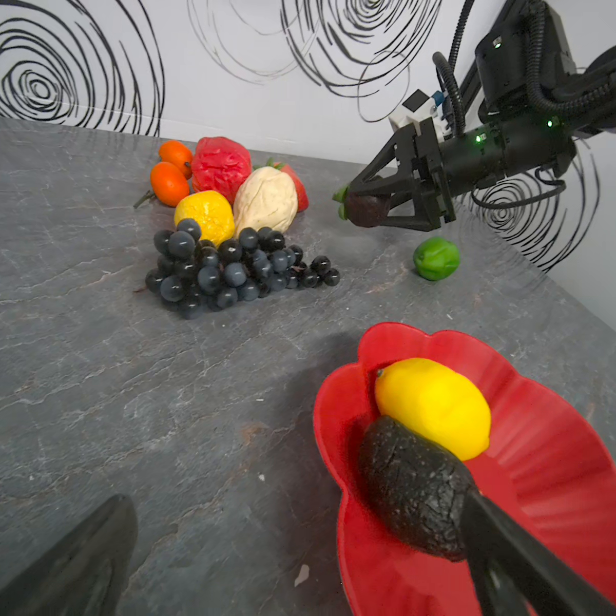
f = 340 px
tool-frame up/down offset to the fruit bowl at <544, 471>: down 146 millimetres
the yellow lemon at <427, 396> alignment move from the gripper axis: right 86 millimetres, down 65 millimetres
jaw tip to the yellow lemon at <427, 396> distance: 162 millimetres
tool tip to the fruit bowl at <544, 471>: 279 millimetres
